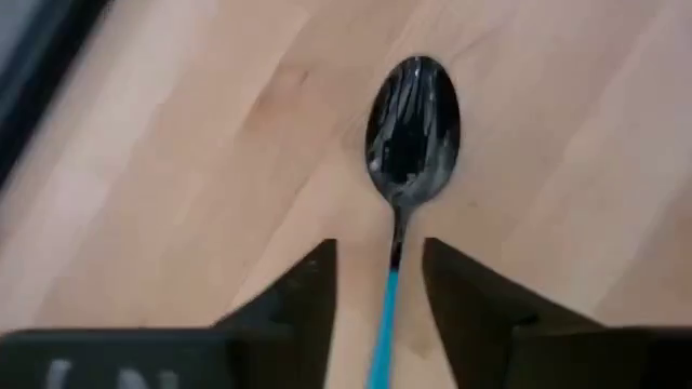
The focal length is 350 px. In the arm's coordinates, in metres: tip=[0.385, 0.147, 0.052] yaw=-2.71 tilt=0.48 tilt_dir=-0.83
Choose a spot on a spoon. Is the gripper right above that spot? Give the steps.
Spoon: pixel (411, 129)
Spot straight below the gripper: (389, 251)
Offset right in the image ≈ 0.011 m
Offset up in the image ≈ 0.050 m
Image right, in the arm's axes = (cos(yaw), sin(yaw)) = (cos(-2.71), sin(-2.71)) = (-0.908, -0.418)
Image up, in the arm's axes = (-sin(yaw), cos(yaw)) = (0.418, -0.908)
Move = offset right * image right + offset up * image up = 0.011 * (-0.908, -0.418) + 0.050 * (0.418, -0.908) = (0.011, -0.050) m
Goal = tip + move = (0.385, 0.147) + (0.011, -0.050) = (0.396, 0.097) m
Distance to move = sqrt(0.011^2 + (-0.050)^2) = 0.051 m
Lined up (within 0.02 m)? 0.051 >= 0.02, so no
